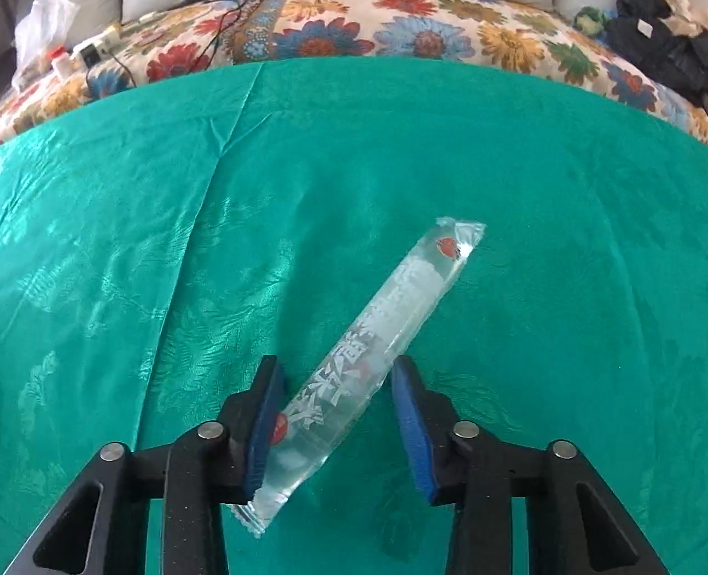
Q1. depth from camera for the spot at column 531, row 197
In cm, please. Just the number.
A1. 16.5

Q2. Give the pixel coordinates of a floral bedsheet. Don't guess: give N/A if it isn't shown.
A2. column 393, row 33

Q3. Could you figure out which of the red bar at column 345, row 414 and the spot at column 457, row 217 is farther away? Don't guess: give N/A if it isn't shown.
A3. N/A

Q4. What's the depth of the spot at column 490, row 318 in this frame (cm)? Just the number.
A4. 13.5

